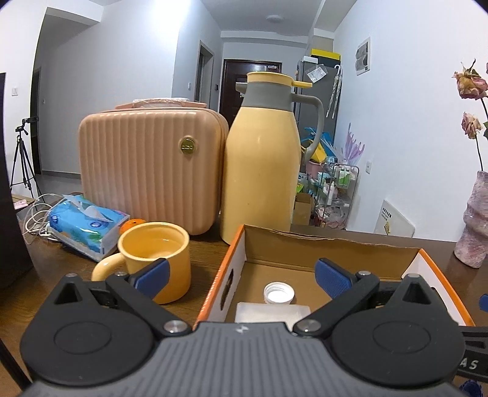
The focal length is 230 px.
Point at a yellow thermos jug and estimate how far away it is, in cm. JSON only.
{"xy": [262, 159], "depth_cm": 35.4}
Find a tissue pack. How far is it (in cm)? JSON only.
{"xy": [88, 226], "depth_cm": 30.4}
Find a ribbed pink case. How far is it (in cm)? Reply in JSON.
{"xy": [146, 171], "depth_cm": 37.2}
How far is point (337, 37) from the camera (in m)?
2.403
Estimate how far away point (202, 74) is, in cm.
340.5
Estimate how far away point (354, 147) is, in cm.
195.6
